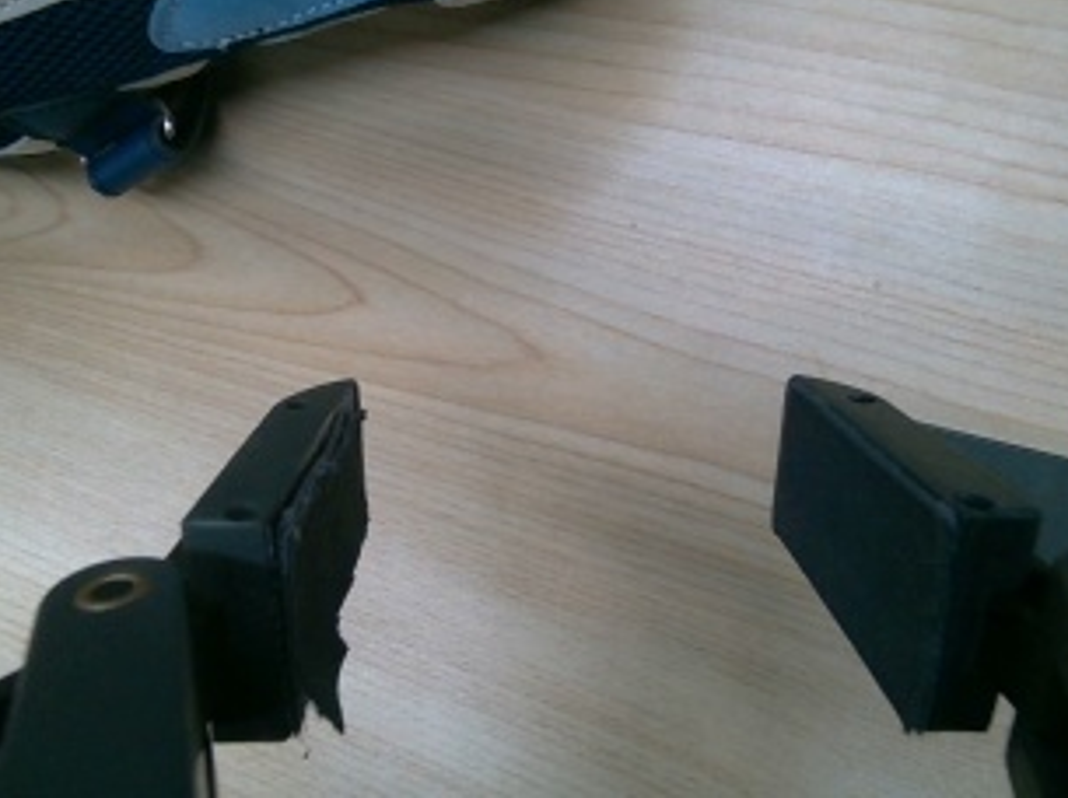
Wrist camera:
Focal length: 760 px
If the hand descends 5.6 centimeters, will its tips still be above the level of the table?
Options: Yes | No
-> No
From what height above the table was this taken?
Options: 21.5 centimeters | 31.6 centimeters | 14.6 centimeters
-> 14.6 centimeters
